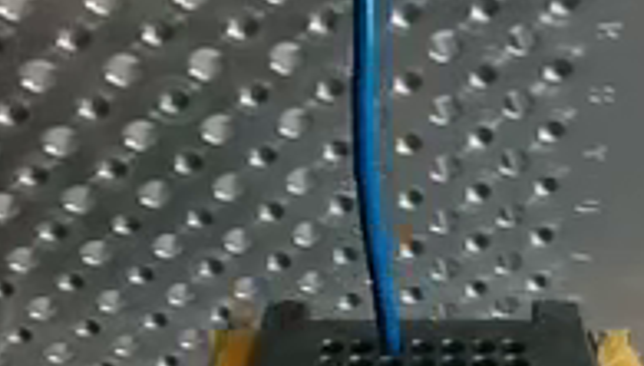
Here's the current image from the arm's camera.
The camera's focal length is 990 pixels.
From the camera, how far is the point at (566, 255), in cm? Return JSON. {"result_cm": 30}
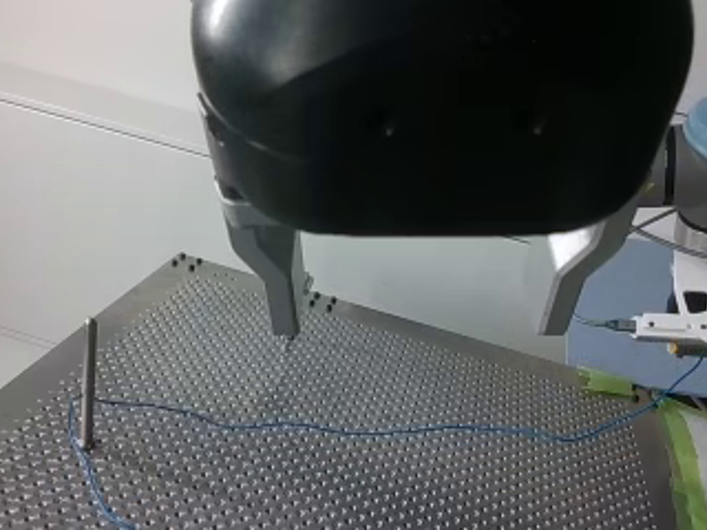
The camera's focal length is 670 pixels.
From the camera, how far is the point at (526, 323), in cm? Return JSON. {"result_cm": 156}
